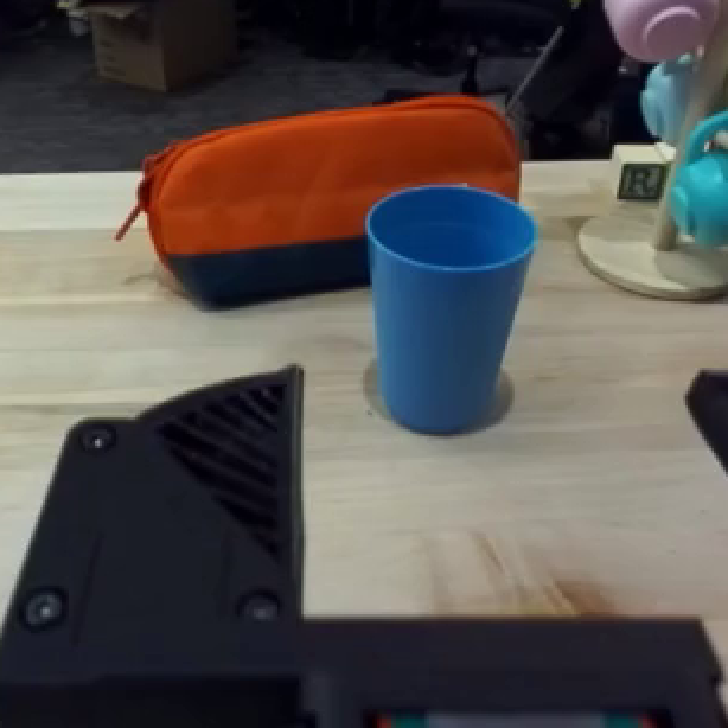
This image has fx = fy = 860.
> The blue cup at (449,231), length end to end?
About 11.7 cm.
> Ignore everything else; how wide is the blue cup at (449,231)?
About 6.1 cm.
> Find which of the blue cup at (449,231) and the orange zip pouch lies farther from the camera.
The orange zip pouch.
